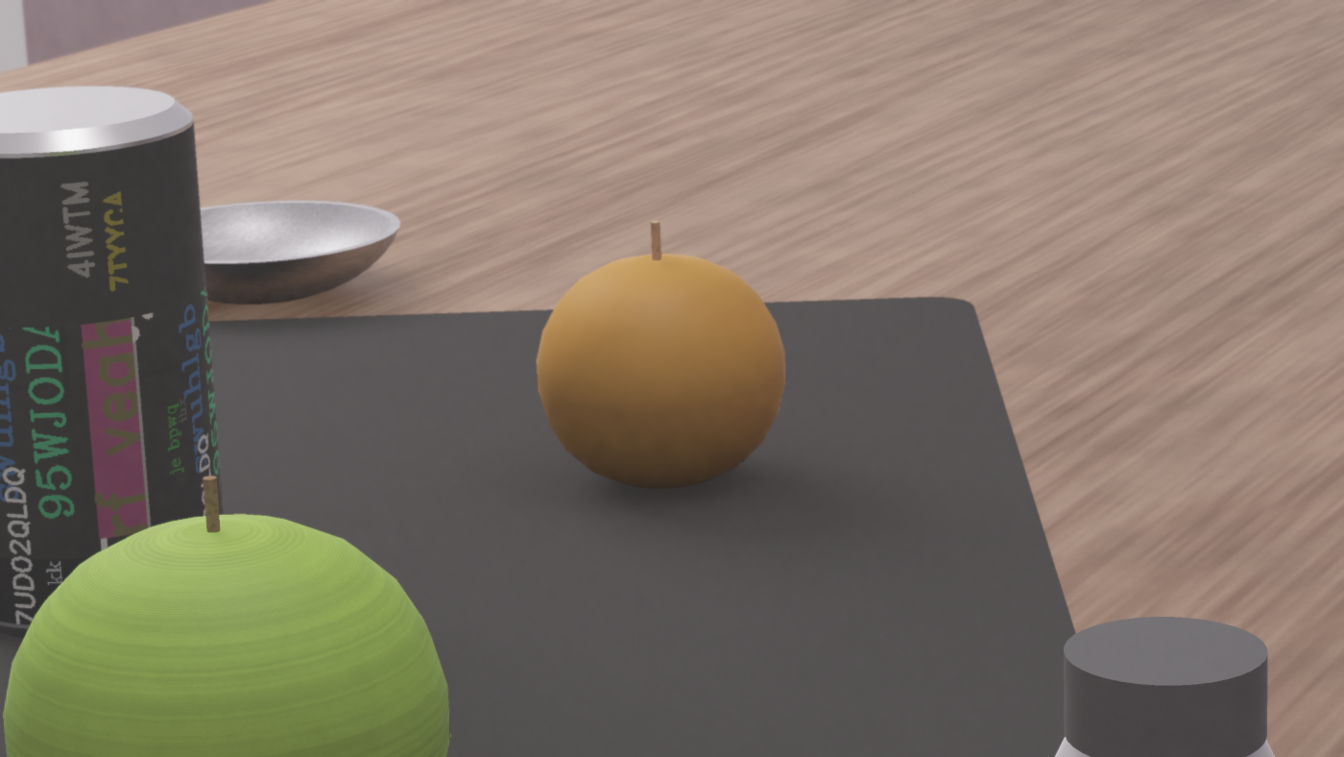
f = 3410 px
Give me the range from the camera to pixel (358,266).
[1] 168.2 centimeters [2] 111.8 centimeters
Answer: 2
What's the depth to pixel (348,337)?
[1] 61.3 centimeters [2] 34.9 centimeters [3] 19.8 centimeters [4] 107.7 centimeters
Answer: 4
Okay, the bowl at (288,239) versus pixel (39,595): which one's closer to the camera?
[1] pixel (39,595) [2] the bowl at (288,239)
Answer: 1
